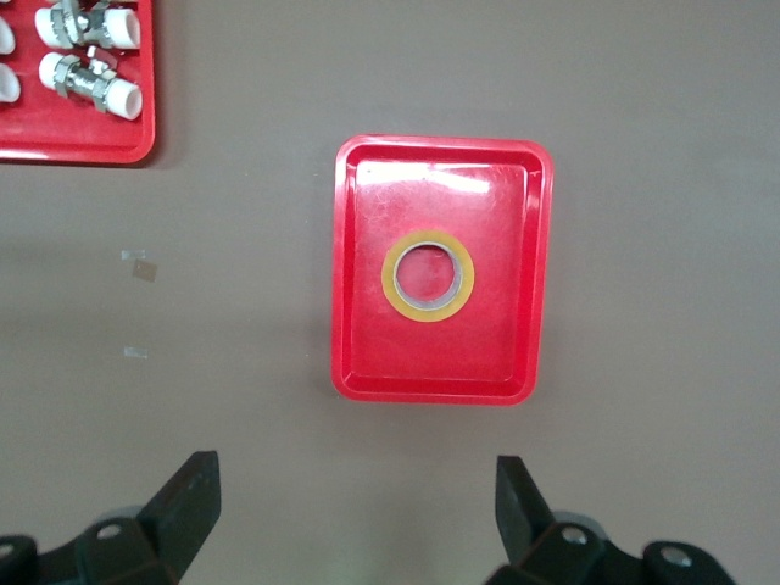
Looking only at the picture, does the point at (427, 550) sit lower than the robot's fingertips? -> yes
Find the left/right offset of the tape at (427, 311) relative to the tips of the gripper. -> right 5.8 cm
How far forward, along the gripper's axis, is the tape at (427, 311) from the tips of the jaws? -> 43.9 cm
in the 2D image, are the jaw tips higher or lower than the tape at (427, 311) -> lower
